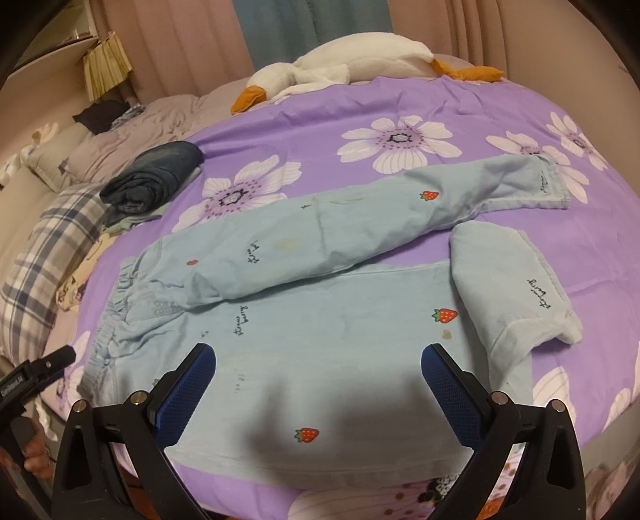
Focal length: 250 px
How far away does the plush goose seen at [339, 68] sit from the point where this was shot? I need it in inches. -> 21.5 in
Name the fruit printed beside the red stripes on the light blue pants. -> Strawberries, but there are no red stripes.
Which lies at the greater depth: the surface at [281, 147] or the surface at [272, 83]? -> The surface at [272, 83]
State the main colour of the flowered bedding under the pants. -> The flowered bedding is mainly purple.
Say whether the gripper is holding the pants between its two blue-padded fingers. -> No, the gripper's fingers are open and not holding the pants.
